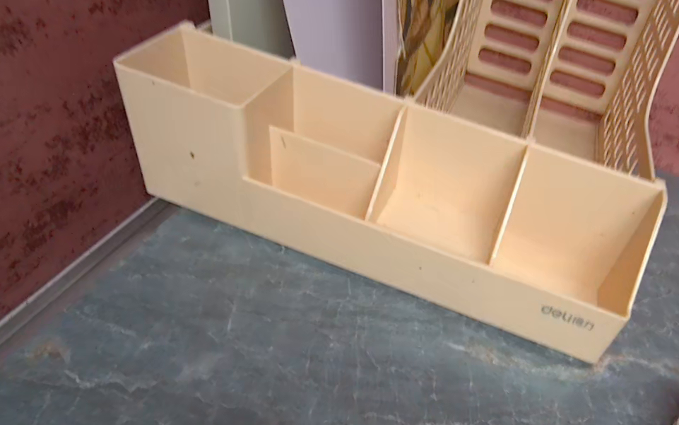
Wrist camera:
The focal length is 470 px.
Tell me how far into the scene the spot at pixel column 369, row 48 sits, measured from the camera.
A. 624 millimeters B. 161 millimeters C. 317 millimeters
C.
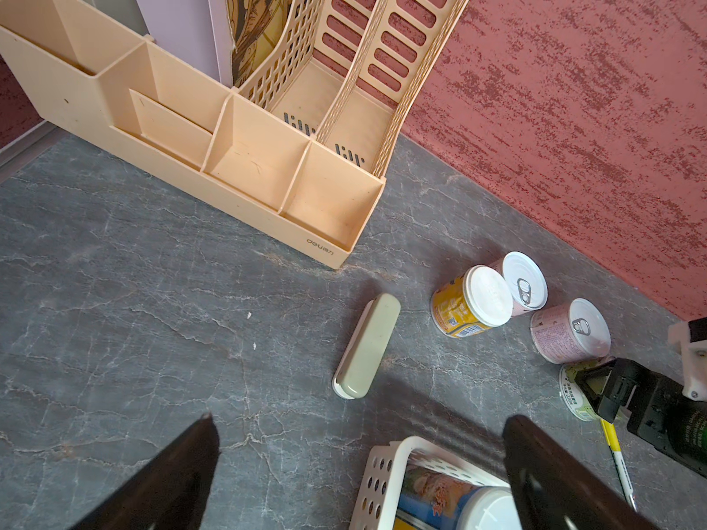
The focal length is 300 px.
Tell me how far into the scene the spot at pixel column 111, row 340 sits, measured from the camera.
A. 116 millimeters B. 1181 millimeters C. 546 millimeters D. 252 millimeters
D.
